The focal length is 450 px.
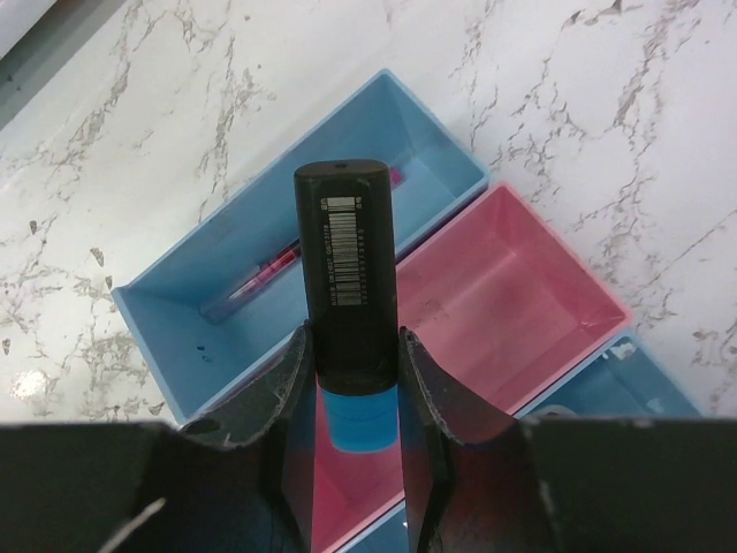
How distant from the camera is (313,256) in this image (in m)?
0.120

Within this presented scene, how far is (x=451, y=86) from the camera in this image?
27.2 centimetres

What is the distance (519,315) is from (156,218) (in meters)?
0.239

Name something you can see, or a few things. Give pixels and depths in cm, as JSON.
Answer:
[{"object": "black highlighter", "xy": [346, 265], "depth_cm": 12.0}, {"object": "pink bin", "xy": [518, 288], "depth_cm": 24.2}]

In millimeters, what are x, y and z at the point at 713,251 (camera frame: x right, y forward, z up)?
(179, 230, 13)

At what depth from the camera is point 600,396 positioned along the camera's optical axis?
0.746 feet

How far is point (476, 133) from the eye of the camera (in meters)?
0.265

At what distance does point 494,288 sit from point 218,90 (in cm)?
22.5

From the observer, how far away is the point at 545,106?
259mm

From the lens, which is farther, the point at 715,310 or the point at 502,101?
the point at 502,101

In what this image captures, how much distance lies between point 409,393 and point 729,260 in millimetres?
223

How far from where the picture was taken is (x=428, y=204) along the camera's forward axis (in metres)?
0.259

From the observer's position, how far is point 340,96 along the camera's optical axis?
0.937ft

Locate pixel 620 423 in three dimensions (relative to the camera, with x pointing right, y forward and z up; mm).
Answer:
(20, 35, -11)

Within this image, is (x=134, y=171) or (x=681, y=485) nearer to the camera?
(x=681, y=485)

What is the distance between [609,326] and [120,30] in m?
0.377

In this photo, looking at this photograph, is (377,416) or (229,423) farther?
(377,416)

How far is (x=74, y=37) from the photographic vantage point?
33.9 centimetres
